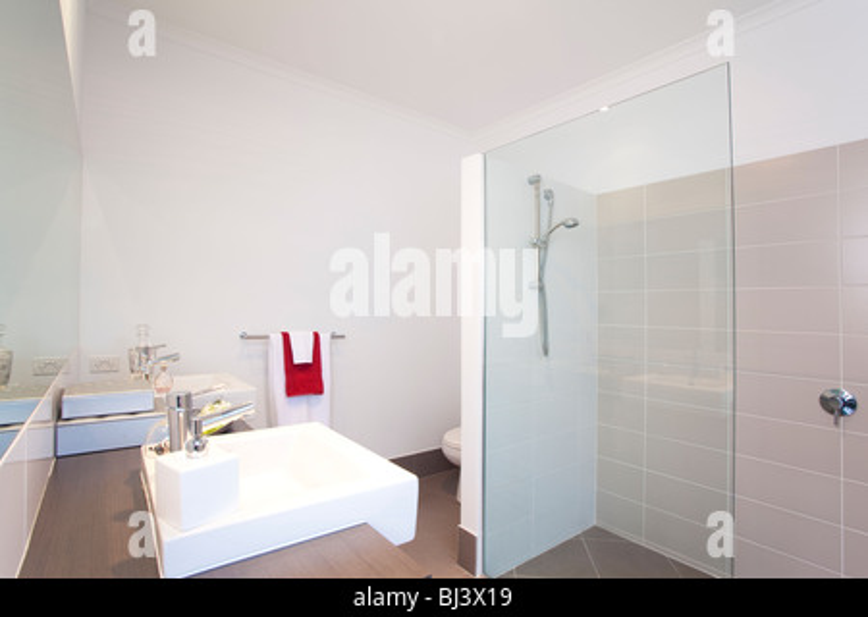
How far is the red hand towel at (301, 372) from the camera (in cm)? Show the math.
Endpoints: (288, 332), (292, 397)
True span: about 37.0 cm
Span in the image = sqrt((292 - 288)^2 + (397 - 332)^2) = 65 px
Focal length: about 430 px
Distance = focal length * true span / span in the image = 430 * 37.0 / 65 = 244.8 cm
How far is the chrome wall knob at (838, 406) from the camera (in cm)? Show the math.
Endpoints: (827, 389), (849, 416)
True span: about 13.6 cm
Span in the image = sqrt((849 - 827)^2 + (416 - 389)^2) = 35 px
Distance = focal length * true span / span in the image = 430 * 13.6 / 35 = 167.1 cm
